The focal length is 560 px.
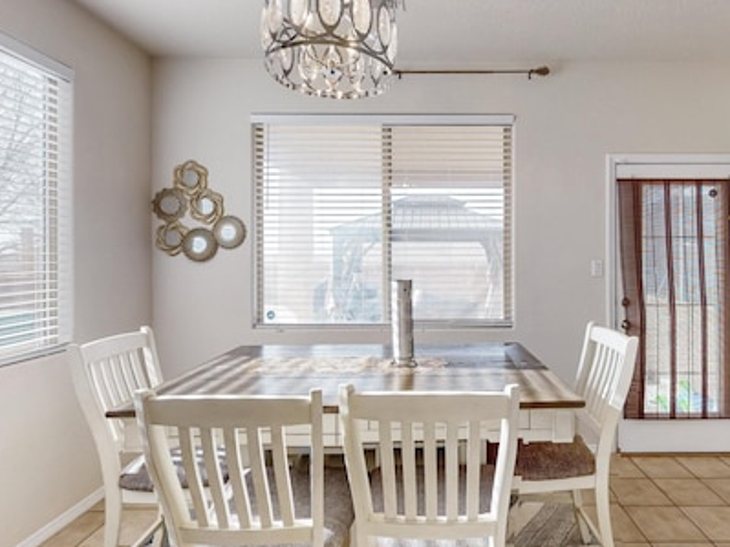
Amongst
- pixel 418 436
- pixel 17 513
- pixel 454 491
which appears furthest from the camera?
pixel 17 513

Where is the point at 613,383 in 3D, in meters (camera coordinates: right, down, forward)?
(0.91, 0.40, 1.96)

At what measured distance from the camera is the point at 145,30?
3.26 meters

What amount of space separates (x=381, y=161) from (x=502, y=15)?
1.17 meters

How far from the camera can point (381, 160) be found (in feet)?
11.7

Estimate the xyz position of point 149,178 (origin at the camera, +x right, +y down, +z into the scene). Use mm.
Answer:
(-1318, -598, 3692)

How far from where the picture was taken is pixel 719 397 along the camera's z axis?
3328mm

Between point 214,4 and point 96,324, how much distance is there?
1.75 metres

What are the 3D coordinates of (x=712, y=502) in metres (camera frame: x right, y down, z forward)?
(1.80, 1.19, 2.73)

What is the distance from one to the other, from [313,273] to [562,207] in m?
1.65

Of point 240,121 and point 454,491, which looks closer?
point 454,491

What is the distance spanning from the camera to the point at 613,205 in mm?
3390

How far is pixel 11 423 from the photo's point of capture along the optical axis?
8.50 feet

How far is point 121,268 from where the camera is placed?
340 centimetres

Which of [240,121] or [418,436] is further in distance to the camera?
[240,121]

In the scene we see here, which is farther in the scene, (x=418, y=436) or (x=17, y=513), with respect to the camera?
(x=17, y=513)

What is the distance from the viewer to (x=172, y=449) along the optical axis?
2.16 metres

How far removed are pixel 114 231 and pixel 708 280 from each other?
141 inches

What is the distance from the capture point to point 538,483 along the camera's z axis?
1989 mm

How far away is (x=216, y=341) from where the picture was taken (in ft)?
12.2

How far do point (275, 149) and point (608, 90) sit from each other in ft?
7.10

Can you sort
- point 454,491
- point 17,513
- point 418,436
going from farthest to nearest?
point 17,513
point 418,436
point 454,491

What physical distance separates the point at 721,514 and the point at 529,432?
1514 mm
